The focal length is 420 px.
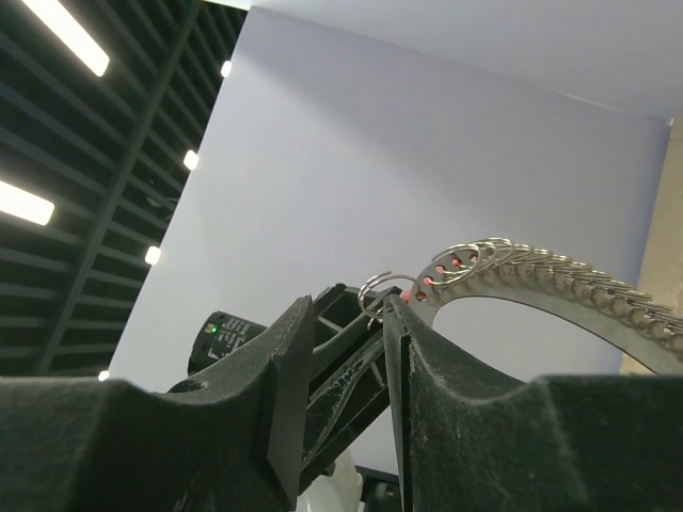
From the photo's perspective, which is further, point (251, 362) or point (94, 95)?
point (94, 95)

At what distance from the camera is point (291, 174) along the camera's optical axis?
0.863 m

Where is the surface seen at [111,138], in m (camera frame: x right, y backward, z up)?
(-1.216, -2.125, 0.633)

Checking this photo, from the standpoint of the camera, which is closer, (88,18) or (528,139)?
(528,139)

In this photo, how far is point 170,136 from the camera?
8.568 feet

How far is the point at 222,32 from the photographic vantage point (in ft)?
9.168

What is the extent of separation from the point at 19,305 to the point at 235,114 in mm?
1721

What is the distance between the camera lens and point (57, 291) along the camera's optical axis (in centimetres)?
210.1

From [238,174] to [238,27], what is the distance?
2.616 meters

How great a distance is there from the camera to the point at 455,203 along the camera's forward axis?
0.845m

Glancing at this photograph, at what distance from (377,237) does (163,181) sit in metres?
2.266

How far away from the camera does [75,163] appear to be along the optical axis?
77.23 inches

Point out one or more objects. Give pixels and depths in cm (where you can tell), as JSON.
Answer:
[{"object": "keyring", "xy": [534, 283]}, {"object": "keys", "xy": [429, 292], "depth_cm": 16.5}]

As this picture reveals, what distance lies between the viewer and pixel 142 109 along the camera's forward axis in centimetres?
229.5

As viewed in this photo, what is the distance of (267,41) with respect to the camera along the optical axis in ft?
2.969

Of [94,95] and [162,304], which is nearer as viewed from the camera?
[162,304]

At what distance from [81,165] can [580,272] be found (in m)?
2.351

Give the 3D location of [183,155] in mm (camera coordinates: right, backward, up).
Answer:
(-1116, -2807, 716)
